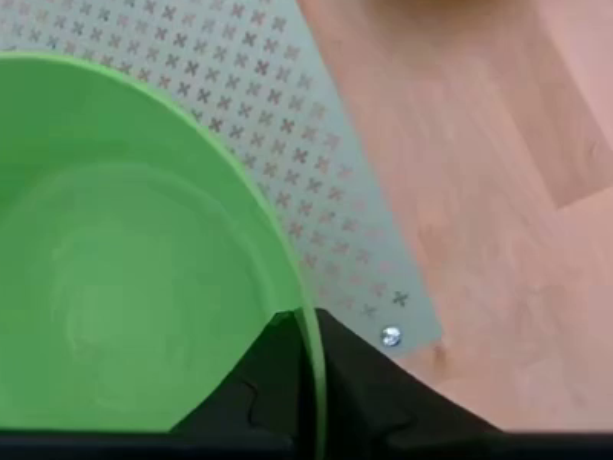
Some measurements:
how far away is the green bowl seen at [48, 290] from the camera in this shot
Answer in mm. Digits only.
=> 134
Camera distance of point [143, 365] in mm? Digits only.
=> 132
What depth would a depth sensor at the camera report for point [222, 230] in mm? Digits only.
=> 127
Estimate the camera's range to point [62, 19]. Answer in mm. Digits only.
=> 256
For the log: distance between the green bowl seen at [48, 290] and point [500, 186] in mm? Digits only.
=> 328
the camera and point [500, 186] less than 600 mm apart? Answer yes or no.
=> yes
please estimate depth for point [426, 178]
Answer in mm. Digits only.
=> 380
What is the distance between the camera and point [31, 123] in mm? Digits only.
=> 116
